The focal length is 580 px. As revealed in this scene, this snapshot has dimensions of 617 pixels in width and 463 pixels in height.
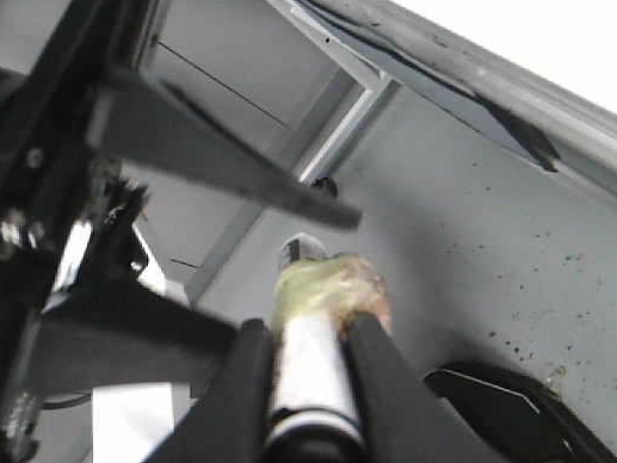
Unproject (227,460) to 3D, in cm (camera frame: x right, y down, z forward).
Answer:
(-0.9, 2.7, 7.0)

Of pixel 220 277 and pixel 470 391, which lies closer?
pixel 470 391

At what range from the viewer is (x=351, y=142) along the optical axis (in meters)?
1.36

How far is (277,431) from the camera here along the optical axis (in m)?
0.08

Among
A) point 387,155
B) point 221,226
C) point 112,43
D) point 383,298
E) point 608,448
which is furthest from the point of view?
point 221,226

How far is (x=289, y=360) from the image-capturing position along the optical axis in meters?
0.10

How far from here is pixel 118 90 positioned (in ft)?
0.52

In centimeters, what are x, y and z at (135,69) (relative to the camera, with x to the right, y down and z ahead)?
(-4.8, -4.5, 16.2)

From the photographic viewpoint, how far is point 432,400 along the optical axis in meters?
0.08

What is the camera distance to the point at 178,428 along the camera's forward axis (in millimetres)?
78

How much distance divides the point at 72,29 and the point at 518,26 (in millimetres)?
164

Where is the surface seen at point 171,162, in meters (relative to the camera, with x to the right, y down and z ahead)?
(-0.039, -0.019, 0.164)

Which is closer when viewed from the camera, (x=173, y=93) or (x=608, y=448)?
(x=173, y=93)

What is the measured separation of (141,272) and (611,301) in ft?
2.51

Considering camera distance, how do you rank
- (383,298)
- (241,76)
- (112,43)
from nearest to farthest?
(383,298), (112,43), (241,76)

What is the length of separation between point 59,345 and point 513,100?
0.19 meters

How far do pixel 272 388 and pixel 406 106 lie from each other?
1.27 m

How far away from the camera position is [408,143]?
127.1cm

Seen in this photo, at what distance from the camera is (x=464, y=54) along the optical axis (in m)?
0.26

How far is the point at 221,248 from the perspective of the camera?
1.48 meters

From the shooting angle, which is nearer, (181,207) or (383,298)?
(383,298)

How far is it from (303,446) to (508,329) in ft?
3.38

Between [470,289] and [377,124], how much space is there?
449mm
